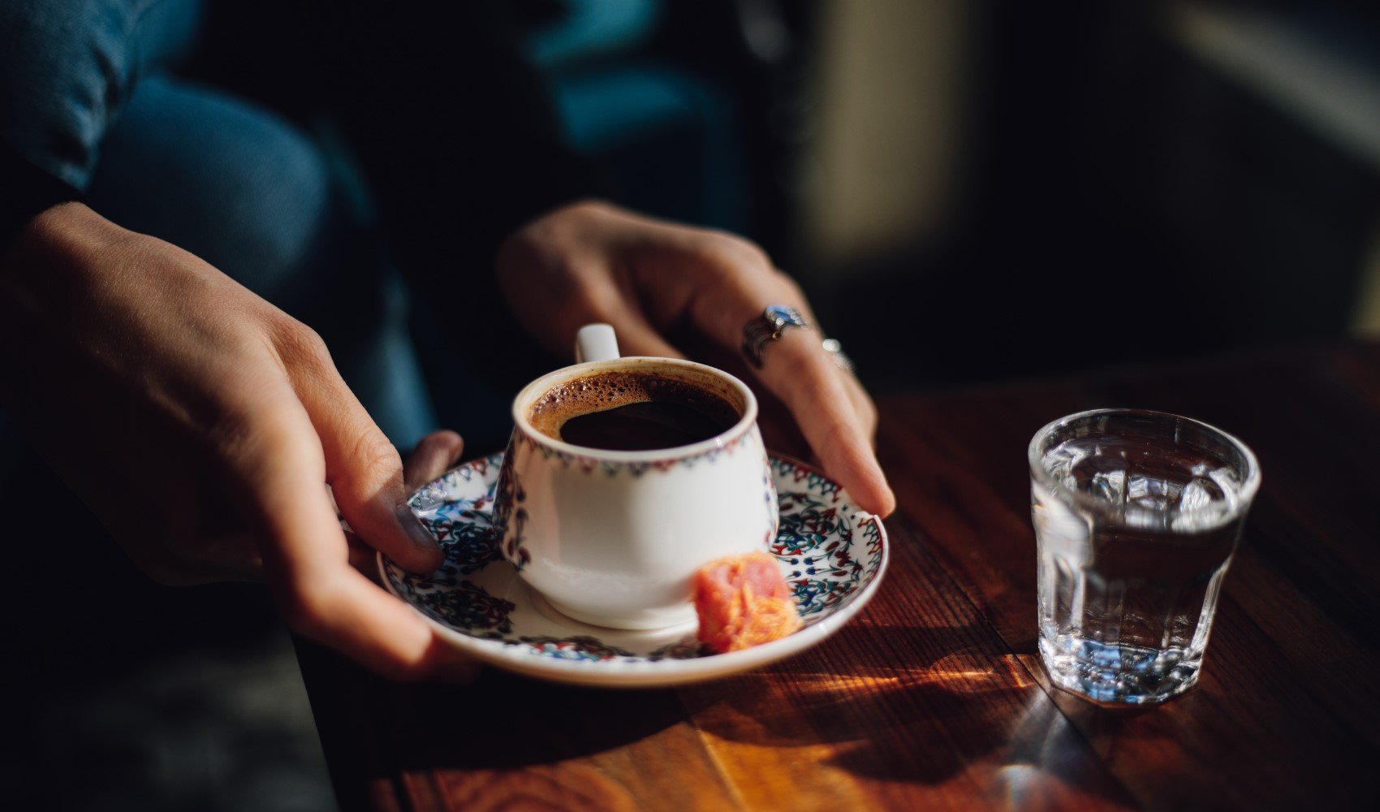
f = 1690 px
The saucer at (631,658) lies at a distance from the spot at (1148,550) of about 4.7 inches.
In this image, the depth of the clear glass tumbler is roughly 15.2 inches.
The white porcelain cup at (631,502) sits 15.0 inches from the camera.
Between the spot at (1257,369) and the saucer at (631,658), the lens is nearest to the saucer at (631,658).
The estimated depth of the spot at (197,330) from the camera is 15.8 inches.
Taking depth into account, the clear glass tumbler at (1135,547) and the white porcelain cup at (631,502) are 4.5 inches apart.
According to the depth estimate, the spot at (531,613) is 15.9 inches from the camera.
